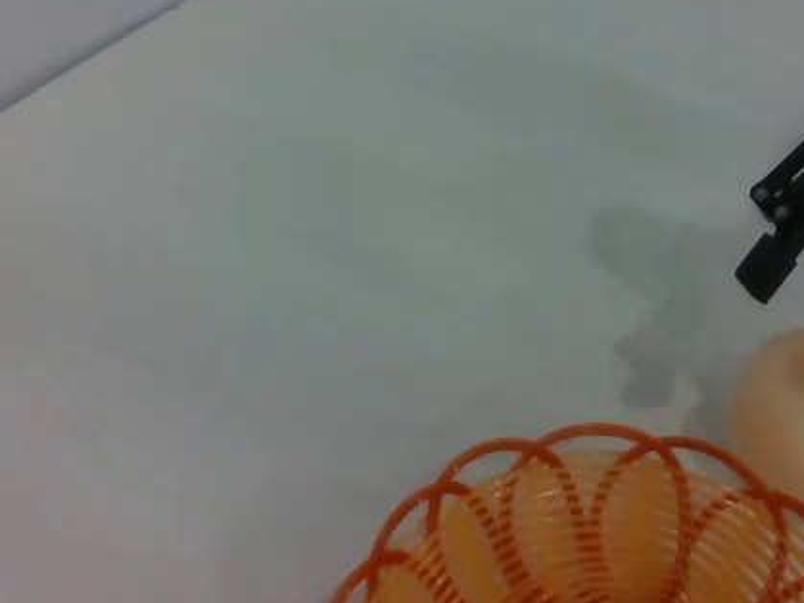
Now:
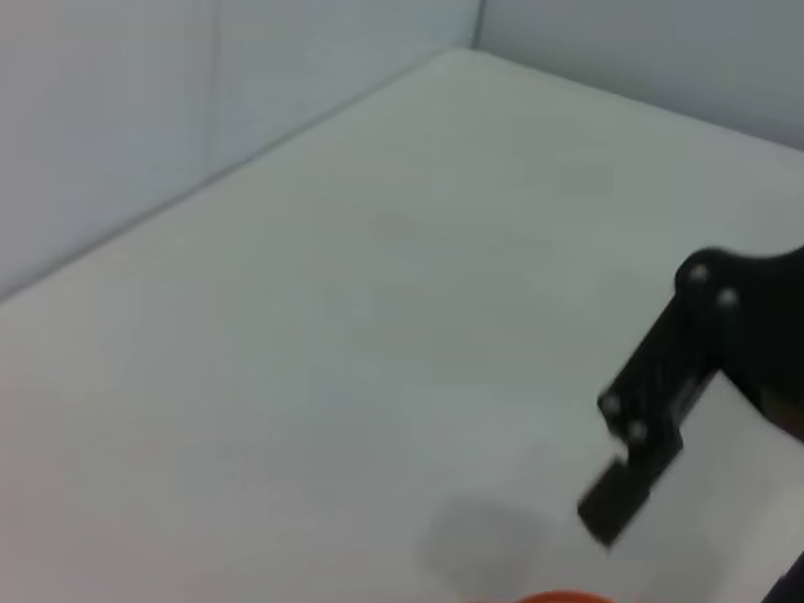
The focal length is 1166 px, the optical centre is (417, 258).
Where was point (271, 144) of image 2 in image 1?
out of view
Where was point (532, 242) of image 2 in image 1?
[552, 51]
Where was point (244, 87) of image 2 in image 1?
out of view
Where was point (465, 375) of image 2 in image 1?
[483, 194]
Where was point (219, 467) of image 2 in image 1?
[227, 296]
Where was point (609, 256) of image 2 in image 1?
[634, 64]
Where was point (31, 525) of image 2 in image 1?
[31, 359]
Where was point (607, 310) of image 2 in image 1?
[632, 122]
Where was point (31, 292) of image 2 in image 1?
[17, 112]
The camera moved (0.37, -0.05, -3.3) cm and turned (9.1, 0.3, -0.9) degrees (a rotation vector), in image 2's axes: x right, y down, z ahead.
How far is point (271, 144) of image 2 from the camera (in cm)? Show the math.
Same point in image 1: out of view, so can't triangulate
Depth by eye ≈ 71.0 cm
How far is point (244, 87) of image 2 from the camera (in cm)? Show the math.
Same point in image 1: out of view, so can't triangulate
Depth by eye ≈ 65.5 cm
